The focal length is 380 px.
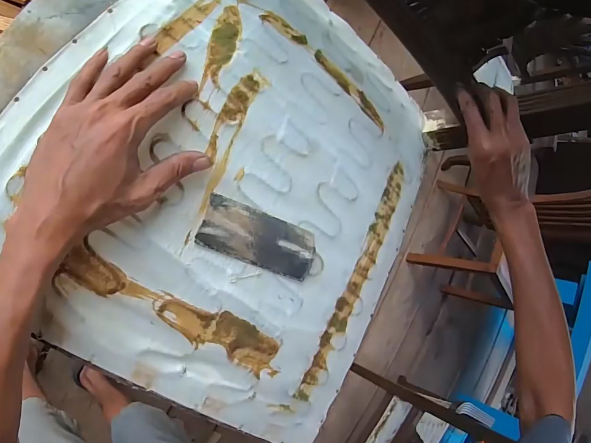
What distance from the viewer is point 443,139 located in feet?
1.626

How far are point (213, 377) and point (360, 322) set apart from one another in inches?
7.40

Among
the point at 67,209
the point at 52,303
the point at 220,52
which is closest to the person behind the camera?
the point at 67,209

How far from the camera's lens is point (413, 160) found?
1.590 feet

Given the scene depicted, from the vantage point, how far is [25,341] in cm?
20.4

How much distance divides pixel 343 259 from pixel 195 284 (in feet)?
0.544

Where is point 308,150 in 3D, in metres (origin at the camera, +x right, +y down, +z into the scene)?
(0.014, -0.070, 0.371)

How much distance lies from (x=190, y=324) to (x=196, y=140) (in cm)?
16.0

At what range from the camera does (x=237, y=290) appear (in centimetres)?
33.1

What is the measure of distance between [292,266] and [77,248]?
194mm

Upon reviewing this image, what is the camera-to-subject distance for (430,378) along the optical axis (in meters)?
2.096

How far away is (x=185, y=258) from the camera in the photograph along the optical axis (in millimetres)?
305

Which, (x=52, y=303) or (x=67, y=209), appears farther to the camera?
(x=52, y=303)

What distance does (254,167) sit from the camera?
1.113 ft

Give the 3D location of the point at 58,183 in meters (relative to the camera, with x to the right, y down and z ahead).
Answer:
(-0.156, -0.029, 0.217)

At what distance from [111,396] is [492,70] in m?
1.892

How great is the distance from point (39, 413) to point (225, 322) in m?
0.495

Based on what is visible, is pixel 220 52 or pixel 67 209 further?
pixel 220 52

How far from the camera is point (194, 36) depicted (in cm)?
31.2

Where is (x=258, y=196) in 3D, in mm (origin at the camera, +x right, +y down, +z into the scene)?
(-33, -23, 343)

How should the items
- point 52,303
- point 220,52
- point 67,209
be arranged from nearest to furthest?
point 67,209 → point 52,303 → point 220,52

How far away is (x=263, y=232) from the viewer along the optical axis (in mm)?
336
